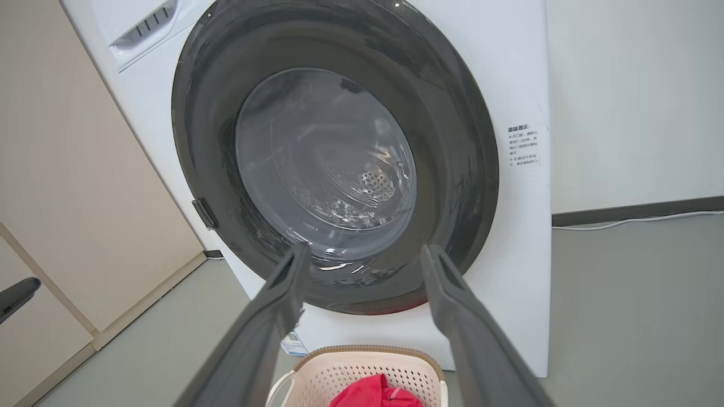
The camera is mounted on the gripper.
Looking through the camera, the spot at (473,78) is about twenty-five centimetres away.
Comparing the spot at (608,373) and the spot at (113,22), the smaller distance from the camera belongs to the spot at (113,22).
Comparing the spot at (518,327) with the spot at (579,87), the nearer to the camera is the spot at (518,327).
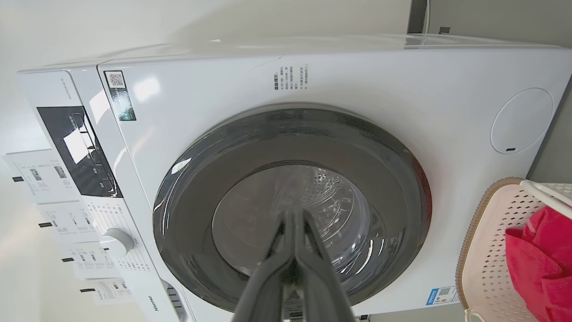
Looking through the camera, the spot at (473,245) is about forty-six centimetres away.
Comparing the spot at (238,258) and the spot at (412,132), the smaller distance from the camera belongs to the spot at (412,132).
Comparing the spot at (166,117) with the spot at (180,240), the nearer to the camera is the spot at (166,117).
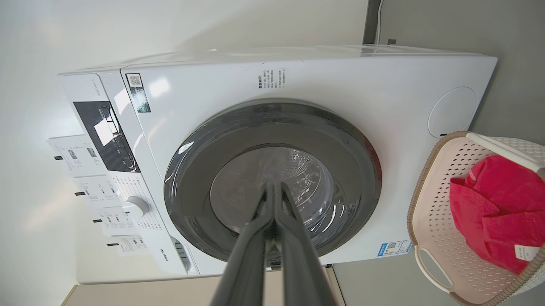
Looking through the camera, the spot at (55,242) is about one hundred centimetres away.
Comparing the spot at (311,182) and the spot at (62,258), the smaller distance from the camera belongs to the spot at (311,182).
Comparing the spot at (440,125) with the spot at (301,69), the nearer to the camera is the spot at (301,69).
